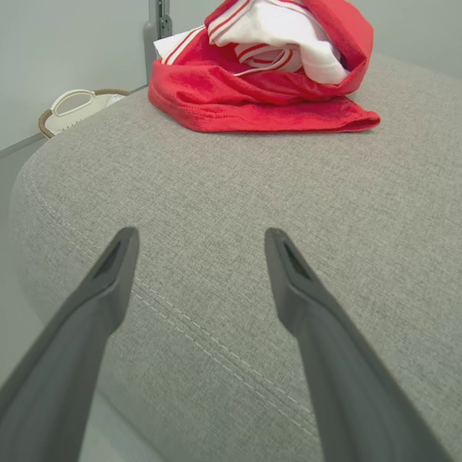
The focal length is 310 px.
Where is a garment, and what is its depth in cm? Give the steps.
Location: (225, 92)
Opposite edges: (153, 66), (367, 66)
Apparent span = 367 - 153 = 214 px
Actual span ≈ 18.0 cm
Distance from the camera = focal length * actual span / apparent span = 310 * 18.0 / 214 = 26.1 cm
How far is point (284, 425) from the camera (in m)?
0.151
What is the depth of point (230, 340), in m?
0.165
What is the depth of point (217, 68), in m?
0.264
